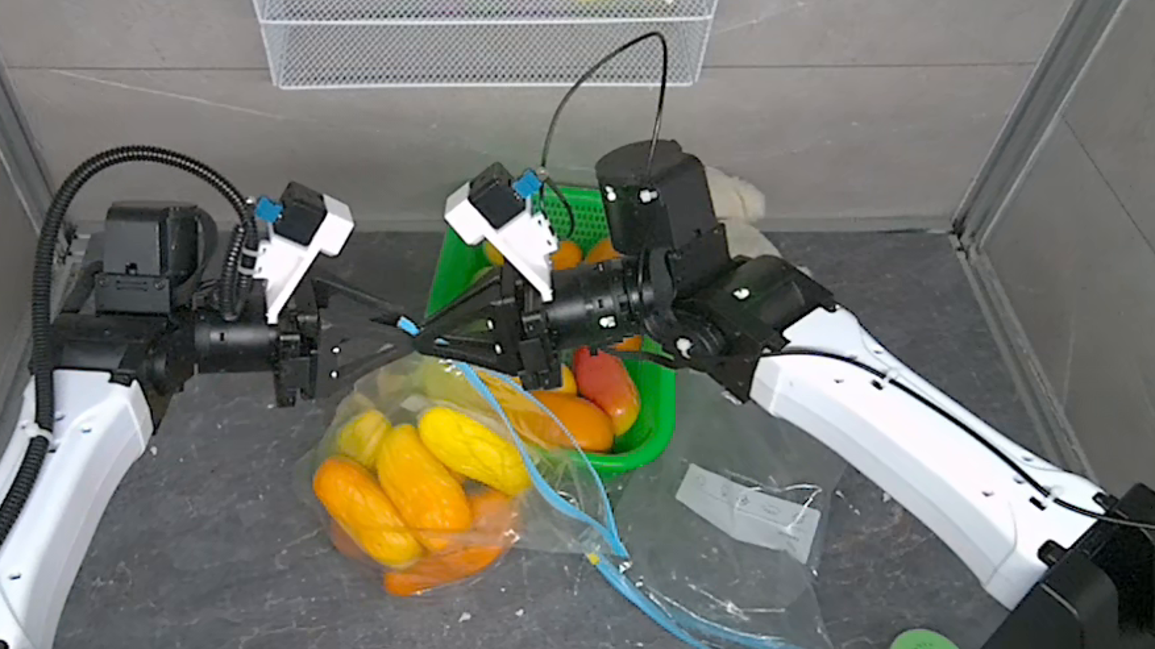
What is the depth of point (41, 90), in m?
1.116
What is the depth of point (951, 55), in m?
1.083
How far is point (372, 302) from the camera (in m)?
0.729
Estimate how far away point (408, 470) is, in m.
0.837
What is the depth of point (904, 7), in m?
1.027
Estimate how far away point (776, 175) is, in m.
1.174
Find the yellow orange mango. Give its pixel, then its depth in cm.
(356, 500), 83.5 cm
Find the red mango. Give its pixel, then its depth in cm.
(603, 381), 102.2 cm
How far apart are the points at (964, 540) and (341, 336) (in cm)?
39.6
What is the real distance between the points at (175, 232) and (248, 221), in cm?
4.9
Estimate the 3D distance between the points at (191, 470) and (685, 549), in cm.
51.1
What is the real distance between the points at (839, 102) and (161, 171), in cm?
81.8
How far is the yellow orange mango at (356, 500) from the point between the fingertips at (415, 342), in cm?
20.6
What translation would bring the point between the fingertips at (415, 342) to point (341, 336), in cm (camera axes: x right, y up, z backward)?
-4.9, 0.6, 3.4
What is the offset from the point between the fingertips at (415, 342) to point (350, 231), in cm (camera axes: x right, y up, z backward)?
-4.1, 7.8, 4.6
